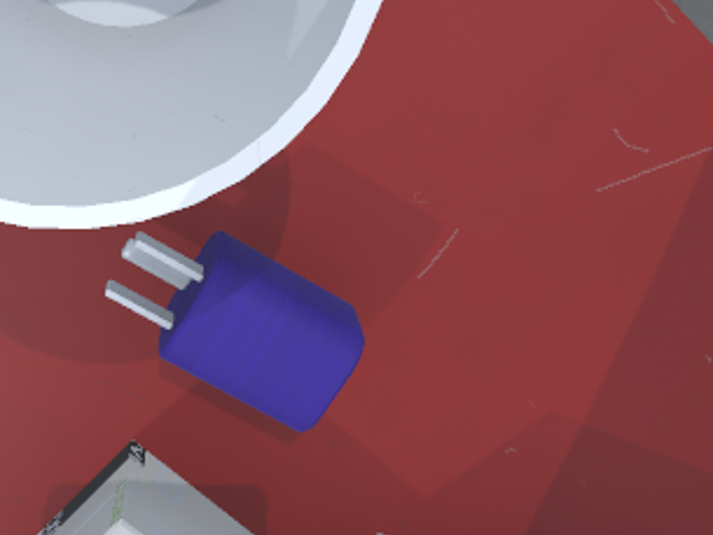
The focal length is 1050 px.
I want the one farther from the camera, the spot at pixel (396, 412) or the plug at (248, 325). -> spot at pixel (396, 412)
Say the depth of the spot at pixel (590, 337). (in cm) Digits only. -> 26.0
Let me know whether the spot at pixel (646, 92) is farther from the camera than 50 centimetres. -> no
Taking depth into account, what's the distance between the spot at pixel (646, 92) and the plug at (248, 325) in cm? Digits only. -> 10.3
